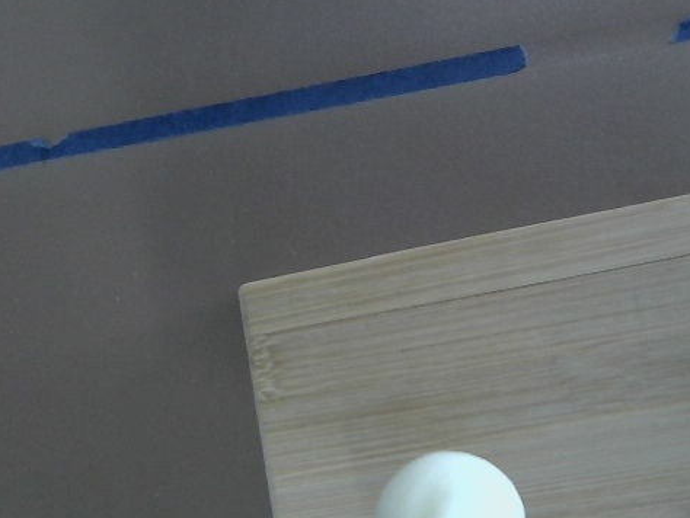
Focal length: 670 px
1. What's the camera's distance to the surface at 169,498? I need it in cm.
Approximately 26.8 cm.
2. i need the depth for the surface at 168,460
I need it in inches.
The surface at 168,460 sits about 10.6 in away.
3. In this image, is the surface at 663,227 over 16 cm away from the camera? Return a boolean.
true
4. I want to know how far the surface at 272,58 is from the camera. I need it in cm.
I'd estimate 26.7 cm.
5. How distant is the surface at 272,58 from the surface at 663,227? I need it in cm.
About 15.9 cm, straight-line.
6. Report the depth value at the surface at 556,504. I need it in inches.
I'd say 8.7 in.
